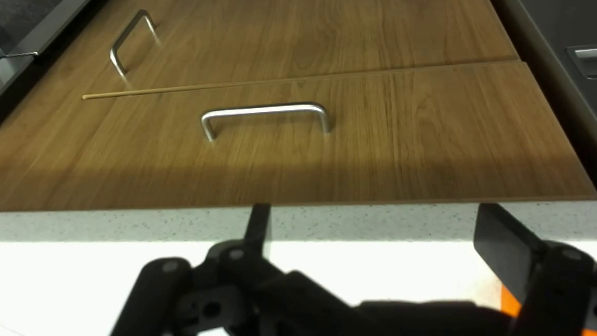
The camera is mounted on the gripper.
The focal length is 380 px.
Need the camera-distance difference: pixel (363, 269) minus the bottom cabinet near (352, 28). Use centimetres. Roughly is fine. -19 cm.
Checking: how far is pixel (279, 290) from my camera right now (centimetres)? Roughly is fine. 9 cm.
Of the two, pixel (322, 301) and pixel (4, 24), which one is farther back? Pixel (4, 24).
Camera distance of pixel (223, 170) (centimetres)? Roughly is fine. 32 cm.
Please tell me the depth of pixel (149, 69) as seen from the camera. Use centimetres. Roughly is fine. 45 cm.
